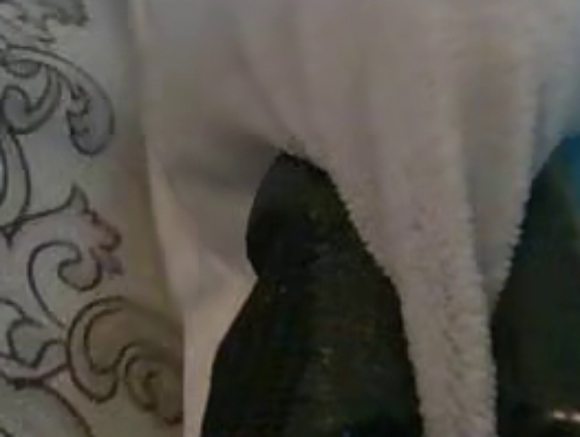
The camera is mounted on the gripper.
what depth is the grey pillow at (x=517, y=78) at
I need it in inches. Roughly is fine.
3in
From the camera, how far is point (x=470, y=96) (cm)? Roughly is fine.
7cm
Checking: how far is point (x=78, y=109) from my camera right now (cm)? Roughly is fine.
26cm
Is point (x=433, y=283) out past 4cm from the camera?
yes
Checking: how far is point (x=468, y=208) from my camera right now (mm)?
65mm
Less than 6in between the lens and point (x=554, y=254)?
yes
